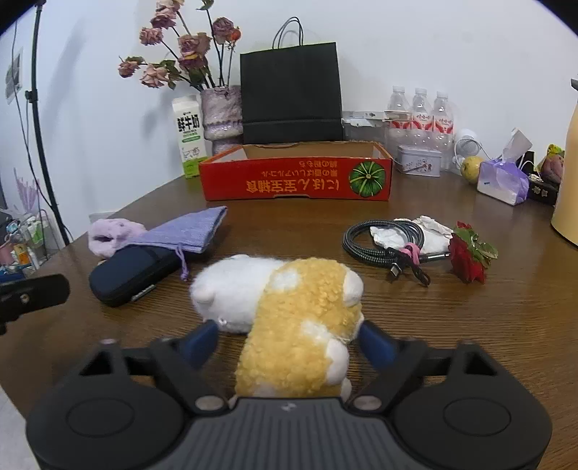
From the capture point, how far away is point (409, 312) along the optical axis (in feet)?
0.644

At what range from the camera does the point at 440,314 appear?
19.0 cm

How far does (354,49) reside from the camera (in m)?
0.544

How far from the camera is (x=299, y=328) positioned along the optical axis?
0.117 metres

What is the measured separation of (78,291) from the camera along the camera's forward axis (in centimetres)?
24.8

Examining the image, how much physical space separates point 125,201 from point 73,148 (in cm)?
45.8

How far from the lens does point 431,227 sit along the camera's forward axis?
28.9cm

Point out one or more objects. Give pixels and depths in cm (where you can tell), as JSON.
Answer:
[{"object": "wooden table", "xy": [469, 325], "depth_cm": 17.4}, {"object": "coiled cable", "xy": [383, 246]}, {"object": "open red box", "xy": [296, 180], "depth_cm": 41.7}]

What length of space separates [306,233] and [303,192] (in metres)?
0.128

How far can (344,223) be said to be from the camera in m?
0.346

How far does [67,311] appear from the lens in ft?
0.710

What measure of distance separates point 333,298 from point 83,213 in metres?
1.496

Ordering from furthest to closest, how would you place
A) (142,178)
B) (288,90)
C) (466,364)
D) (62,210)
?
(62,210) → (142,178) → (288,90) → (466,364)

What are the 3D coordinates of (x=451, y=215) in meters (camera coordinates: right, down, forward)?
(0.247, -0.069, 0.357)

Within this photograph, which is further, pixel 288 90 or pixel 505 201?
pixel 288 90

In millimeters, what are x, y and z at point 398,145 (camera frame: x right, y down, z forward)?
(279, -298, 611)

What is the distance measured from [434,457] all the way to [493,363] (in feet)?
0.161

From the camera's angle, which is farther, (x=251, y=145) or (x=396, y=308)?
(x=251, y=145)
